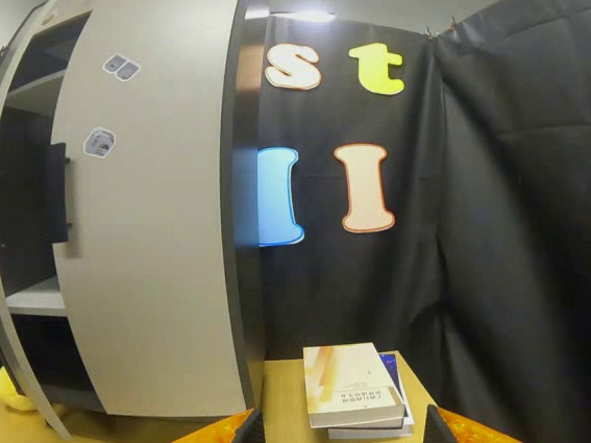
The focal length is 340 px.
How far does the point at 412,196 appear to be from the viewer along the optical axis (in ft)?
3.457

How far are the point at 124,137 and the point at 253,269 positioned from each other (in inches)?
14.58

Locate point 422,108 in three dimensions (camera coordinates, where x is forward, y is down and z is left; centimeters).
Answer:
(108.2, -48.1, -43.7)

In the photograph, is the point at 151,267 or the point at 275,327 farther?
the point at 275,327

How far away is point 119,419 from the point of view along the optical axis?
561 millimetres

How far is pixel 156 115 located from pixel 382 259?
0.824 m

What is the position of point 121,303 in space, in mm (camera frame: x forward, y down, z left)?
(403, 117, 246)

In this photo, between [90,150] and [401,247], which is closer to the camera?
[90,150]

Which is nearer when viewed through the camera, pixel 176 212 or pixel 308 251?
pixel 176 212

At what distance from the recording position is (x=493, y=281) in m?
0.799

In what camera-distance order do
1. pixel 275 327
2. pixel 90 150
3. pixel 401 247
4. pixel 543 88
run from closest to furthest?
pixel 90 150 < pixel 543 88 < pixel 275 327 < pixel 401 247

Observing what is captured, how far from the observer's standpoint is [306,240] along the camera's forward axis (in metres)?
0.934

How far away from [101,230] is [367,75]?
40.72 inches

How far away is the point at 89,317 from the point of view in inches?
15.72

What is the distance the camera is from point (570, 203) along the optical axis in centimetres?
55.9

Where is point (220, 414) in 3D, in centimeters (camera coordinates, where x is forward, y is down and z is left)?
(43.7, 33.9, 13.3)

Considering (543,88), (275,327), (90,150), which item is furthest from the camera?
(275,327)

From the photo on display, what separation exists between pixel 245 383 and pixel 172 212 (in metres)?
0.299

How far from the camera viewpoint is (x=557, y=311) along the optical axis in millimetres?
590

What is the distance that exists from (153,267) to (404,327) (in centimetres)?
88.8

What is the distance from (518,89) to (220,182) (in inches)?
32.24

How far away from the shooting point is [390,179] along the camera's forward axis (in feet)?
3.395

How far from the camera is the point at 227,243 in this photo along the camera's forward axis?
42.3 cm
